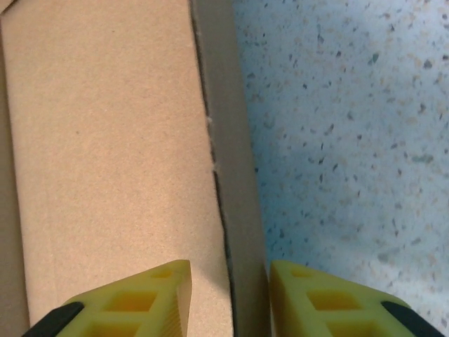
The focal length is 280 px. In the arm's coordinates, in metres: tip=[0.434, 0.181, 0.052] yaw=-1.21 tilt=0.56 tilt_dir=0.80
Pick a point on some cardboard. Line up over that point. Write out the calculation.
Cardboard: pixel (131, 187)
Going straight down, the gripper lands at: (250, 246)
Offset right in the picture ≈ -0.062 m
Offset up in the picture ≈ 0.029 m
Picture right, in the arm's axes = (cos(yaw), sin(yaw)) = (cos(-1.21), sin(-1.21)) = (0.353, -0.936)
Picture up, in the arm's axes = (-sin(yaw), cos(yaw)) = (0.936, 0.353)
Move = offset right * picture right + offset up * picture up = -0.062 * (0.353, -0.936) + 0.029 * (0.936, 0.353) = (0.005, 0.068) m
New position = tip + move = (0.434, 0.181) + (0.005, 0.068) = (0.439, 0.249) m
Length of the move = sqrt(0.005^2 + 0.068^2) = 0.068 m
Lined up to begin with (within 0.02 m)? 0.068 >= 0.02, so no
